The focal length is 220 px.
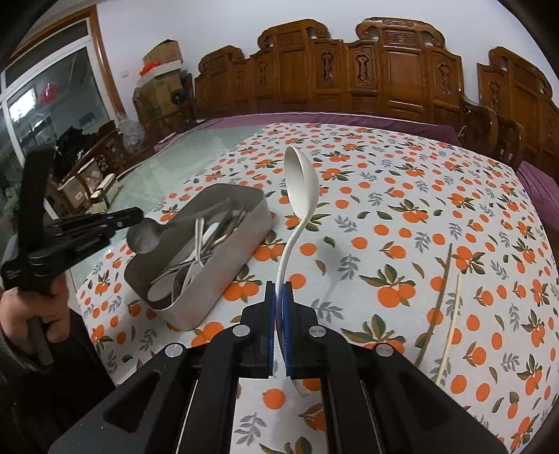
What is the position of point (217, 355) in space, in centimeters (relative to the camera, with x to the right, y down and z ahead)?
(-2.1, 4.2, 6.5)

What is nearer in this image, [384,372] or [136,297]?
[384,372]

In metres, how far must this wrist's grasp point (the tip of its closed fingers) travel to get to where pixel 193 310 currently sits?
0.127

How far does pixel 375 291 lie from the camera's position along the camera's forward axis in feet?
0.689

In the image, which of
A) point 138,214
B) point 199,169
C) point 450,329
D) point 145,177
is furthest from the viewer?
point 145,177

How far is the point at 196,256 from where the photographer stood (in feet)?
0.880

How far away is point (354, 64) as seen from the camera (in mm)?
878

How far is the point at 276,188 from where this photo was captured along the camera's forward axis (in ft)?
1.259

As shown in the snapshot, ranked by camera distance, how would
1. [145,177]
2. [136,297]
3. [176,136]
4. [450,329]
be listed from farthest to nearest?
[176,136] > [145,177] > [136,297] > [450,329]

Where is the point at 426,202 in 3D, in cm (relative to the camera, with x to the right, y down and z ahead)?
(24.2, -5.4, 28.7)

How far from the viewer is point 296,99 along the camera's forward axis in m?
1.195

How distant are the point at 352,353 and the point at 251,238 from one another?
219mm

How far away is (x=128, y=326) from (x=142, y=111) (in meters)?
2.109

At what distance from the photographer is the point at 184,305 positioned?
195mm

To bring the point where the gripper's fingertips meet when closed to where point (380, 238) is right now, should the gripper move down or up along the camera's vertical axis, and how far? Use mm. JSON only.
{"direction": "up", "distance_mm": 33}

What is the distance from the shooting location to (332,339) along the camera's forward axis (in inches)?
2.87

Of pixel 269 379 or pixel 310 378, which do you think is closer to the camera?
pixel 310 378

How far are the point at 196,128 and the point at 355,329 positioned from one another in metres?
1.761

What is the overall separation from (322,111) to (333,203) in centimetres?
109.6

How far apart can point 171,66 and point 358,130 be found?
1.948m

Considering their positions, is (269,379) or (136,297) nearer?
(269,379)

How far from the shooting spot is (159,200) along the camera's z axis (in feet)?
1.562

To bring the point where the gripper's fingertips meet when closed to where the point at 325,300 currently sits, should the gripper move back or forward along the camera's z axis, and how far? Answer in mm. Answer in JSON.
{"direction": "forward", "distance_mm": 88}

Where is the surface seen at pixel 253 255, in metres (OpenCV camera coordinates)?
(-0.032, 0.026, 0.282)

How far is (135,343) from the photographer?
0.209m

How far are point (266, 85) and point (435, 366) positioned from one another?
5.404 ft

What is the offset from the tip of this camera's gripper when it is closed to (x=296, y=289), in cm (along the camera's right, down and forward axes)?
(1.9, 2.3, 10.4)
